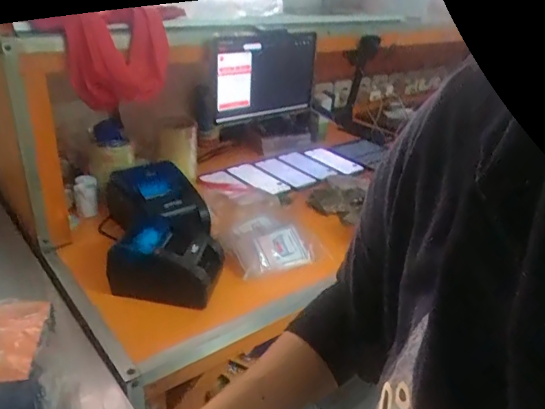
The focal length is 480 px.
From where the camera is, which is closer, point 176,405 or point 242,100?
point 176,405

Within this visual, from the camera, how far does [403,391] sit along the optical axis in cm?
25.4

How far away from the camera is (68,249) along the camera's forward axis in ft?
2.793

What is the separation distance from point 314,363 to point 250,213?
59.6 centimetres

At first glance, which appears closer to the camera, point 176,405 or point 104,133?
point 176,405

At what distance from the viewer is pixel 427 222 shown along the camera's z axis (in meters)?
0.262

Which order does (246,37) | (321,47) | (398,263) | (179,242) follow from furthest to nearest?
1. (321,47)
2. (246,37)
3. (179,242)
4. (398,263)

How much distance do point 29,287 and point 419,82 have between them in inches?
57.69

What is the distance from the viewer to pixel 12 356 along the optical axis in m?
0.453

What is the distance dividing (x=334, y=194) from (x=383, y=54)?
0.383 metres

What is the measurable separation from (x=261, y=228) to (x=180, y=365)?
0.295 m

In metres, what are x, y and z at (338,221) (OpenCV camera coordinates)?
(0.136, 0.035, 1.002)

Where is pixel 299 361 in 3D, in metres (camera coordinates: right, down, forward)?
(0.023, 0.130, 0.403)

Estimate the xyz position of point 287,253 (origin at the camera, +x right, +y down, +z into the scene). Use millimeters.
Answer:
(27, 83, 831)

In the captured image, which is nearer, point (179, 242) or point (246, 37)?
point (179, 242)

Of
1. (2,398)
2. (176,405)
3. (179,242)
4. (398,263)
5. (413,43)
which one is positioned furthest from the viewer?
(413,43)

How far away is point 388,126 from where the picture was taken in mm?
1685

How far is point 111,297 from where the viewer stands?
2.485 feet

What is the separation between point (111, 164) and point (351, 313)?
0.713 m

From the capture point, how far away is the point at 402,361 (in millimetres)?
260

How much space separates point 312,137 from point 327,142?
82 mm

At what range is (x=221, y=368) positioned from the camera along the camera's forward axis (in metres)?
0.707

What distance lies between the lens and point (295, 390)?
391 millimetres
